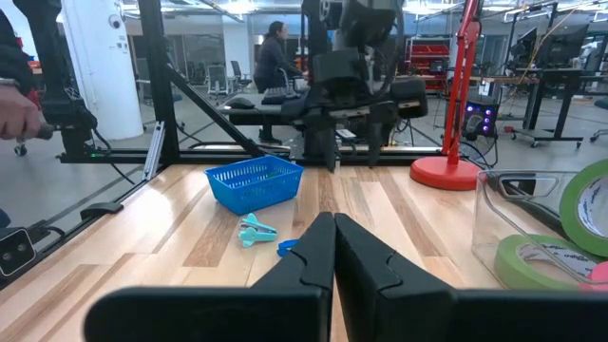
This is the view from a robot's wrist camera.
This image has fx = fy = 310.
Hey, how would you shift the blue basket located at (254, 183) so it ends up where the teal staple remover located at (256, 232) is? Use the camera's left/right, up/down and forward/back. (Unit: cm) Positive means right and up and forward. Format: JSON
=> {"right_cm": 1.5, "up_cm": -6.5, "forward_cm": -6.8}
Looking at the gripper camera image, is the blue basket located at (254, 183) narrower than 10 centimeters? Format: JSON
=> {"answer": false}
